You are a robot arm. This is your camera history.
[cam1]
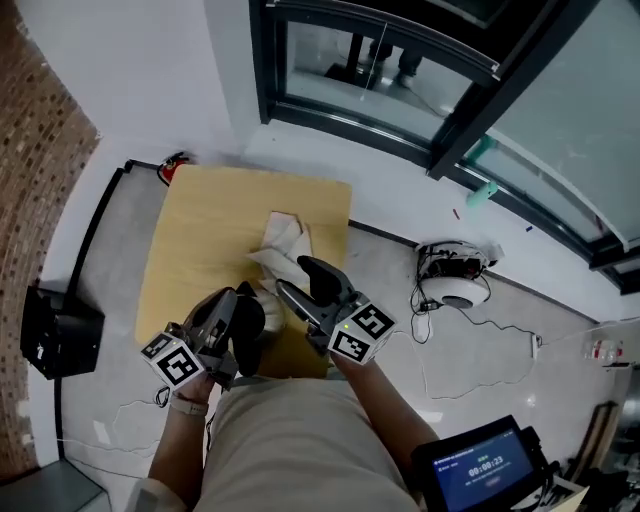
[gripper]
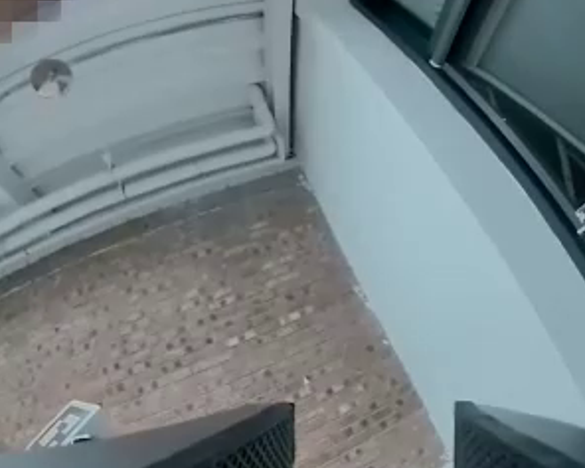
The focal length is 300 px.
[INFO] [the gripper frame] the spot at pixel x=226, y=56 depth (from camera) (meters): 1.7
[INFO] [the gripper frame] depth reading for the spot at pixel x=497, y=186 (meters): 0.7
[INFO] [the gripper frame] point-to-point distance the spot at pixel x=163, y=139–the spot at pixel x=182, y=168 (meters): 0.3
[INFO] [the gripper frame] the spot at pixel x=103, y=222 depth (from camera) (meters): 1.9
